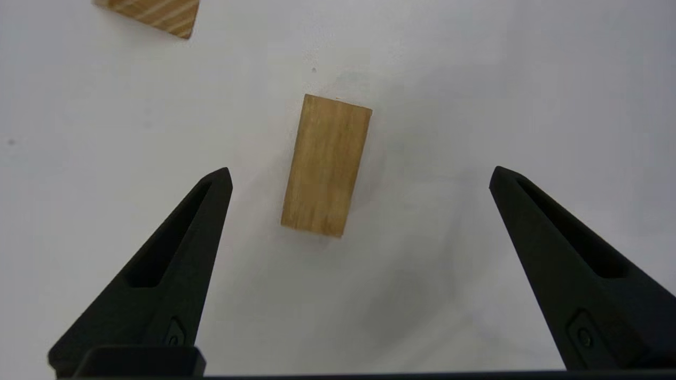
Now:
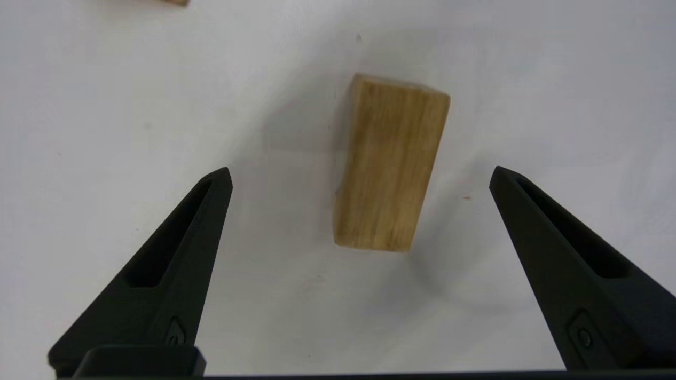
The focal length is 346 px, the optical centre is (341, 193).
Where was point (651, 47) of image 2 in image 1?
[545, 89]
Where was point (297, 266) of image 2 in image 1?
[256, 258]
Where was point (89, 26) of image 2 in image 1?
[117, 50]
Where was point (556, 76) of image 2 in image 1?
[472, 107]
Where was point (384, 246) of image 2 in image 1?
[320, 230]
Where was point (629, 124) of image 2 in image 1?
[539, 151]
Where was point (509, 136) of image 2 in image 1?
[437, 154]
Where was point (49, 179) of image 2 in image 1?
[65, 164]
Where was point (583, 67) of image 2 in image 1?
[494, 101]
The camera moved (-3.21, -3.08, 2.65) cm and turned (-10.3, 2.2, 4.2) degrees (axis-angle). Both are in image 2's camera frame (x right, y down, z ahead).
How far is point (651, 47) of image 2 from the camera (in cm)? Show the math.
Match in image 1: (545, 89)
Lens distortion: small
Without the rotation = (545, 89) rotated by (10.3, -2.2, -4.2) degrees = (532, 4)
Parallax in x = 532 - 651 = -119 px
Pixels from centre = 532 - 341 = 191 px
Depth = (focal length · move right - pixels from centre · move ahead) / parallax = (346 · (-3.21) - 191 · 2.65) / (-119) = (-1110.66 - 506.15) / (-119) = -1616.81 / (-119) = 13.6 cm
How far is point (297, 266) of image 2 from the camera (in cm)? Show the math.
Match in image 1: (256, 258)
Lens distortion: small
Without the rotation = (256, 258) rotated by (10.3, -2.2, -4.2) degrees = (246, 202)
Parallax in y = 202 - 266 = -64 px
Pixels from centre = 202 - 193 = 9 px
Depth = (focal length · move down - pixels from centre · move ahead) / parallax = (346 · (-3.08) - 9 · 2.65) / (-64) = (-1065.68 - 23.85) / (-64) = -1089.53 / (-64) = 17.0 cm
